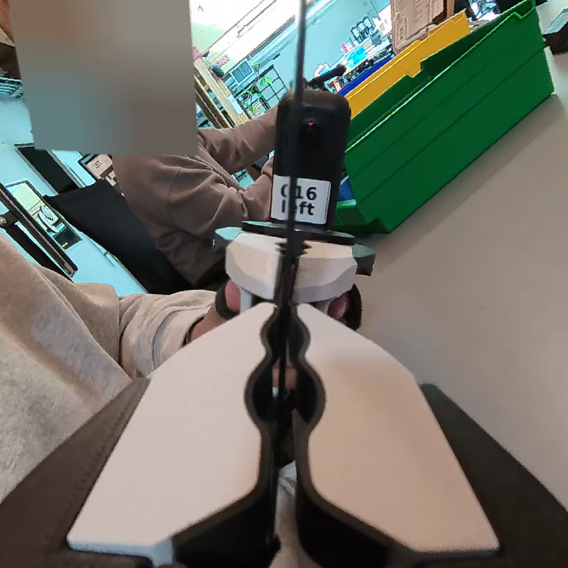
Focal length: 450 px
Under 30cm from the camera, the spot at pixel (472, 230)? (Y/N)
N

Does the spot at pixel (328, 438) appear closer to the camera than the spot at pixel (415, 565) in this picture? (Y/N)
N

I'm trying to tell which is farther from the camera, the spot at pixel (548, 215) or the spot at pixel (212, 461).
spot at pixel (548, 215)

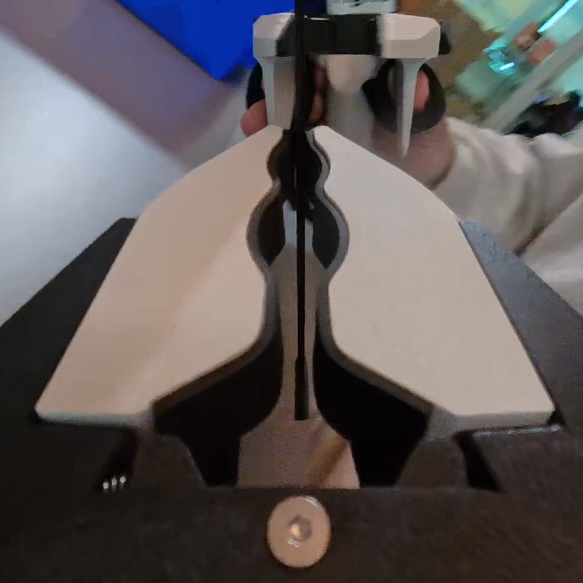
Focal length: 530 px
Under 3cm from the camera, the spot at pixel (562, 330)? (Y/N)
N

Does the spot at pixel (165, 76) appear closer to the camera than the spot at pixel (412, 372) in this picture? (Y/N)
N

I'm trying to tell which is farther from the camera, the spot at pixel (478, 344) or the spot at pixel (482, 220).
spot at pixel (482, 220)

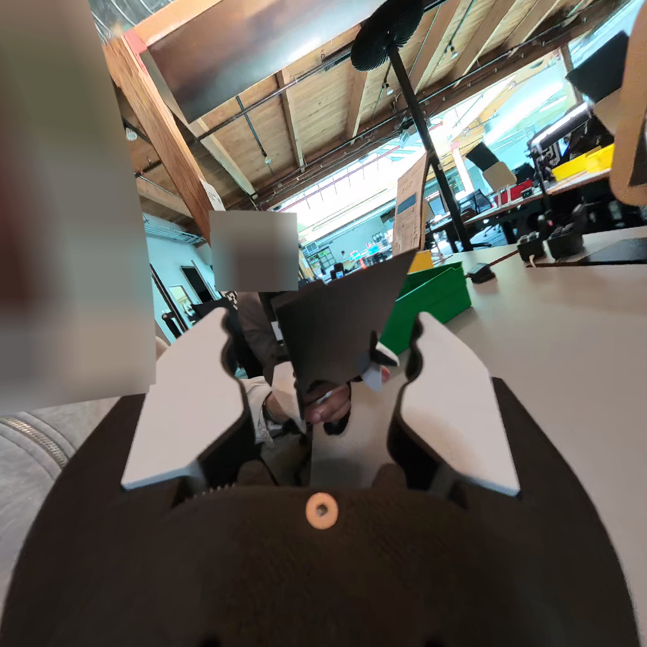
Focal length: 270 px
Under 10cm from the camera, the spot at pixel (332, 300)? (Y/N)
N

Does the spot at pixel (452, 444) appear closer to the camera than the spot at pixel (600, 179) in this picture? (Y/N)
Y

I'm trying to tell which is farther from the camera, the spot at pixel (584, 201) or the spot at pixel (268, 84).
spot at pixel (268, 84)

